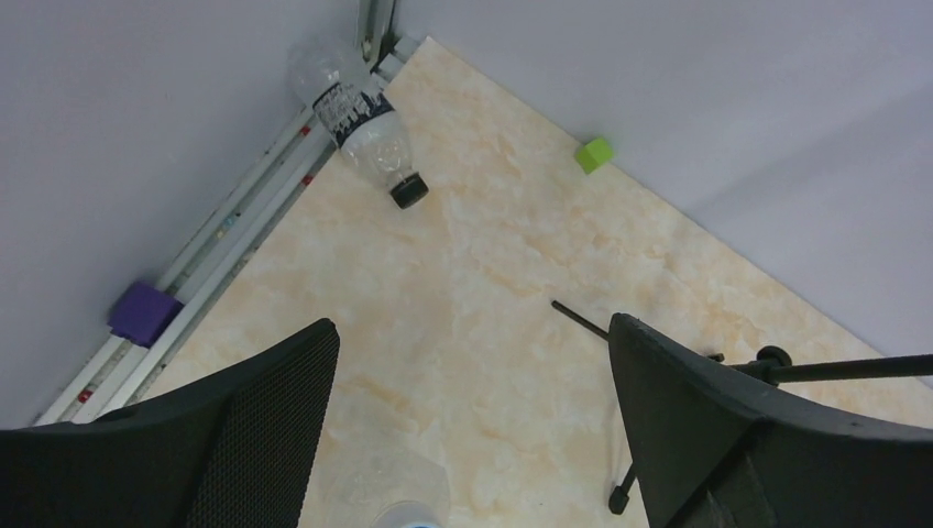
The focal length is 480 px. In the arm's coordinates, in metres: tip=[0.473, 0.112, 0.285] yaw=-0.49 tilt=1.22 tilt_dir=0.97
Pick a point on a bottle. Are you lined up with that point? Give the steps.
Bottle: at (335, 87)
Spot straight below the gripper: (373, 387)
Offset right in the image ≈ -0.057 m
Offset up in the image ≈ 0.234 m
Image right, in the arm's axes = (cos(yaw), sin(yaw)) = (cos(-0.49), sin(-0.49)) = (0.882, -0.471)
Image up, in the arm's axes = (-sin(yaw), cos(yaw)) = (0.471, 0.882)
Move = offset right · image right + offset up · image up = -0.057 · (0.882, -0.471) + 0.234 · (0.471, 0.882) = (0.060, 0.233) m
Goal = tip + move = (0.473, 0.112) + (0.060, 0.233) = (0.533, 0.345) m
Length of the move = √(0.060² + 0.233²) = 0.241 m
Lined up (within 0.02 m)? 0.241 ≥ 0.02, so no
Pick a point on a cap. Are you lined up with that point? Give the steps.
Cap: at (409, 191)
Spot straight below the gripper: (373, 387)
Offset right in the image ≈ 0.013 m
Offset up in the image ≈ 0.159 m
Image right, in the arm's axes = (cos(yaw), sin(yaw)) = (cos(-0.49), sin(-0.49)) = (0.882, -0.471)
Image up, in the arm's axes = (-sin(yaw), cos(yaw)) = (0.471, 0.882)
Move = offset right · image right + offset up · image up = 0.013 · (0.882, -0.471) + 0.159 · (0.471, 0.882) = (0.086, 0.134) m
Goal = tip + move = (0.473, 0.112) + (0.086, 0.134) = (0.559, 0.246) m
Length of the move = √(0.086² + 0.134²) = 0.159 m
Lined up (within 0.02 m)? 0.159 ≥ 0.02, so no
